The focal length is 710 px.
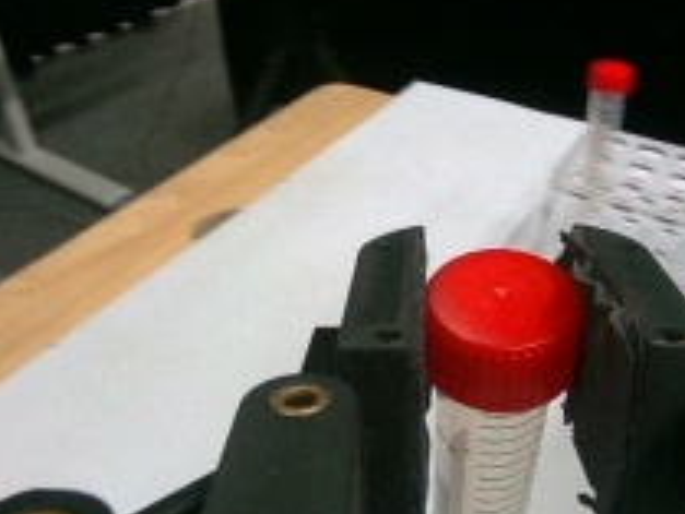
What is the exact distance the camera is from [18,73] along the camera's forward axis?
2220 millimetres

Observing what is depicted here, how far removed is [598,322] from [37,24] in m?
2.43

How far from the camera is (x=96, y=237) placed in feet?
1.70

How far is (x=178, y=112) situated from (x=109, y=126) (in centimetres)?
17.9

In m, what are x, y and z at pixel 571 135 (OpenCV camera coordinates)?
(0.188, -0.100, 0.566)

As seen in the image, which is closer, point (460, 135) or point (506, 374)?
point (506, 374)

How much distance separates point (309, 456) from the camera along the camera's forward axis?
63 millimetres

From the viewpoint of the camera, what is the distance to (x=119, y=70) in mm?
2273

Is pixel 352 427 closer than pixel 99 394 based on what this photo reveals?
Yes

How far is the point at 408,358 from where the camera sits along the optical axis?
2.87 inches

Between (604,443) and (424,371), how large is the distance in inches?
0.87

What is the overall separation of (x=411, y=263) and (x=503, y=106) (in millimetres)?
556

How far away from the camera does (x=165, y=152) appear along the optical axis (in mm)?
1841

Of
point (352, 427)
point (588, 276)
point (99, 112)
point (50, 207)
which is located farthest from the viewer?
point (99, 112)

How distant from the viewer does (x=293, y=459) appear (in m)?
0.06

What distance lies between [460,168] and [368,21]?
36.51 inches

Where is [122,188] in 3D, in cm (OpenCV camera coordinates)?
(-47.7, -15.1, 163.3)

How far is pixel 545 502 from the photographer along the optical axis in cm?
30.2

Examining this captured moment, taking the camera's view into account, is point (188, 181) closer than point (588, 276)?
No

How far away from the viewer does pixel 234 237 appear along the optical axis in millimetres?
474

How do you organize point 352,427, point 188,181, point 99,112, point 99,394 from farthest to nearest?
point 99,112
point 188,181
point 99,394
point 352,427

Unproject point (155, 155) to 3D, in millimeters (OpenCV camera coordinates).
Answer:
(-454, -251, 1823)

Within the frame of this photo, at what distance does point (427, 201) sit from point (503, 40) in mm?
739
